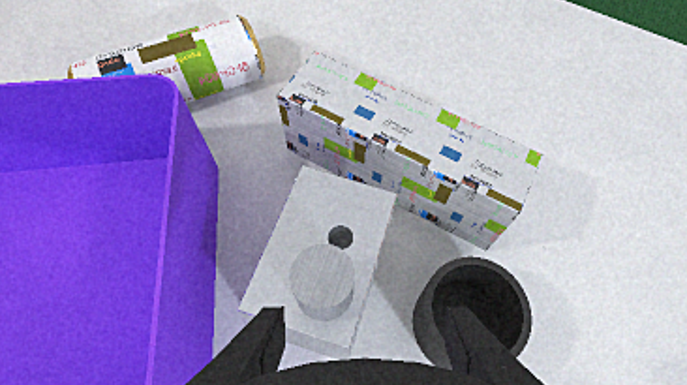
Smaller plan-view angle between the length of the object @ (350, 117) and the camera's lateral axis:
30 degrees
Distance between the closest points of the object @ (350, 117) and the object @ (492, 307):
25 mm
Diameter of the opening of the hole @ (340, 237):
14 mm
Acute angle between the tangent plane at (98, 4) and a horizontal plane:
0 degrees
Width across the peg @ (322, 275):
29 mm
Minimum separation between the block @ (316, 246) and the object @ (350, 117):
26 mm
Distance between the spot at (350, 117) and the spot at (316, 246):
105 mm
